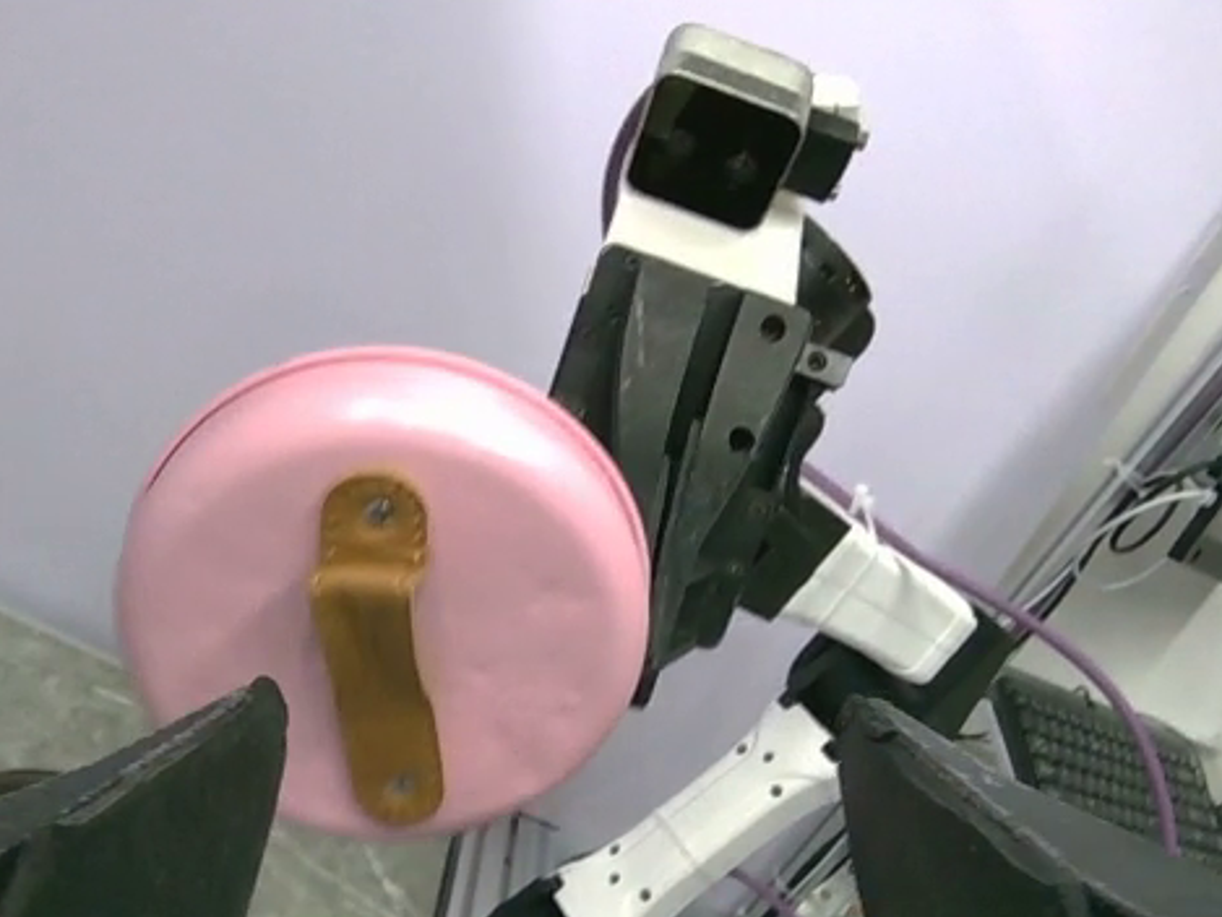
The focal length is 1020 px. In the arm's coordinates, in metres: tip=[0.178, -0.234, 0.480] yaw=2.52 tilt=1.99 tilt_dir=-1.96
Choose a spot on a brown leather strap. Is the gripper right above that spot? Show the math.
Brown leather strap: at (373, 545)
Where the gripper would land: below the image
Offset right in the image ~ -0.036 m
Offset up in the image ~ 0.043 m
Image right, in the arm's axes = (cos(yaw), sin(yaw)) = (cos(2.52), sin(2.52)) = (-0.813, 0.582)
Image up, in the arm's axes = (-sin(yaw), cos(yaw)) = (-0.582, -0.813)
Move = offset right * image right + offset up * image up = -0.036 * (-0.813, 0.582) + 0.043 * (-0.582, -0.813) = (0.004, -0.056) m
Target = tip + move = (0.178, -0.234) + (0.004, -0.056) = (0.182, -0.290) m
Distance to move = sqrt(0.004**2 + (-0.056)**2) = 0.056 m
Lined up (within 0.02 m)? 0.056 >= 0.02, so no
